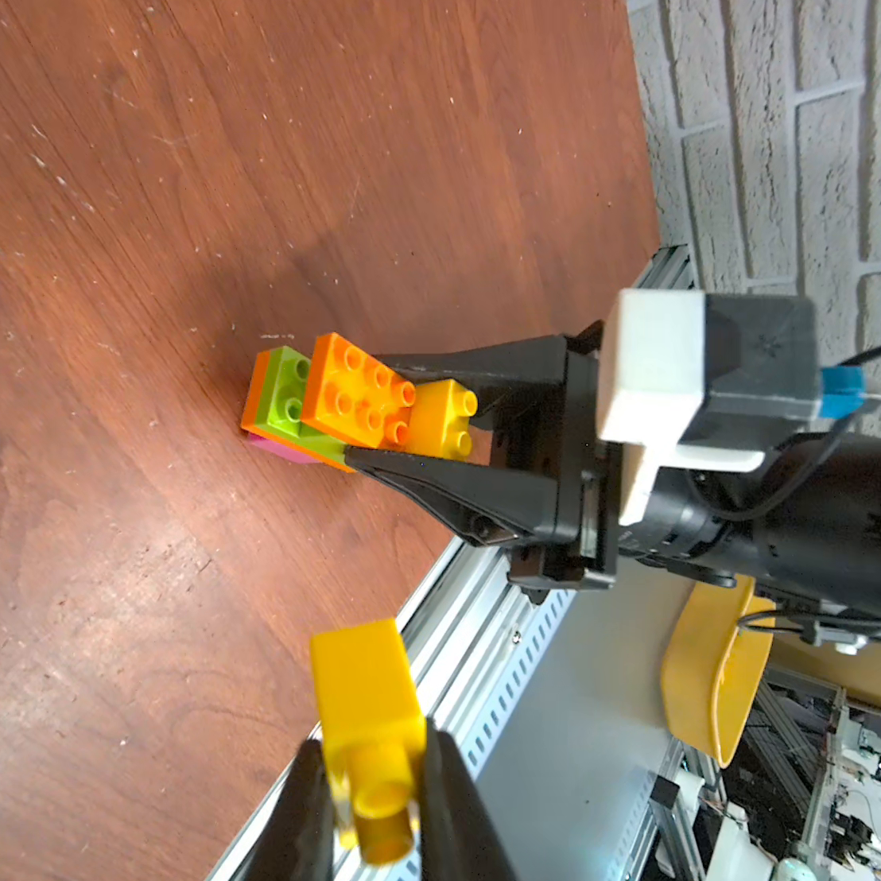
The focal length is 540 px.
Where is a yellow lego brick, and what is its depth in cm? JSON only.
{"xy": [361, 669], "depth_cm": 7.9}
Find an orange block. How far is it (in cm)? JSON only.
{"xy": [361, 398], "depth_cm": 20.4}
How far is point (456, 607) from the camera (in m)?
0.363
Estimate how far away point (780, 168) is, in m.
0.484
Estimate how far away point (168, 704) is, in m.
0.239
